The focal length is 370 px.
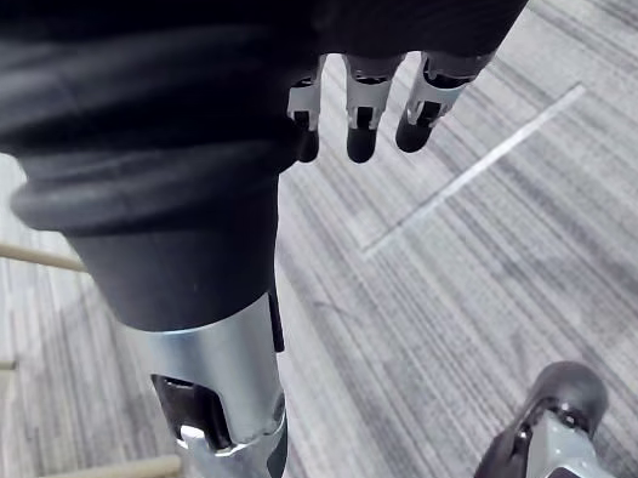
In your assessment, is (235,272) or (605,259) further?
(605,259)

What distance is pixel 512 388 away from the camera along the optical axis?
0.396 meters

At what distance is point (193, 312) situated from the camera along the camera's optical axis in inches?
2.34

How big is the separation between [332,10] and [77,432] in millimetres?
859

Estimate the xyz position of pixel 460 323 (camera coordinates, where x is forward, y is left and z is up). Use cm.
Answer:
(43.2, -16.2, -9.7)

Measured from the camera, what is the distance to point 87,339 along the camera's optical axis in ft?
2.393

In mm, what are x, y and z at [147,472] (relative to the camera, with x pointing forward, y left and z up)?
(495, 238, -323)

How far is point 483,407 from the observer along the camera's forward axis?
1.317ft

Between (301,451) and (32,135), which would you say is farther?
(301,451)

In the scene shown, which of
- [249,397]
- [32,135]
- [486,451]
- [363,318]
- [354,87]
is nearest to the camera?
[32,135]

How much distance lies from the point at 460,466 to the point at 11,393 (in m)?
0.958

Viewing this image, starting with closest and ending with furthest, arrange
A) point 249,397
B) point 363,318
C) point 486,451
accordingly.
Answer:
point 249,397 → point 486,451 → point 363,318

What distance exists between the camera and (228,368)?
0.067 meters

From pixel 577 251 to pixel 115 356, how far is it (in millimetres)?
745

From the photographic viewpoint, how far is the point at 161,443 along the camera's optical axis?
569 millimetres

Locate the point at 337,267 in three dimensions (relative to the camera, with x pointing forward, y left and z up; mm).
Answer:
(519, -26, -40)

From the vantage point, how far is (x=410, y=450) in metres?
0.420

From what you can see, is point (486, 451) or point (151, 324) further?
point (486, 451)

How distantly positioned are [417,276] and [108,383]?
0.596 meters

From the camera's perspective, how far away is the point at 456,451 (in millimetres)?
401

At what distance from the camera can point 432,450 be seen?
41.1 centimetres

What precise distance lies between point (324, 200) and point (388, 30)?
482 millimetres

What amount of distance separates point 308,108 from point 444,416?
391mm
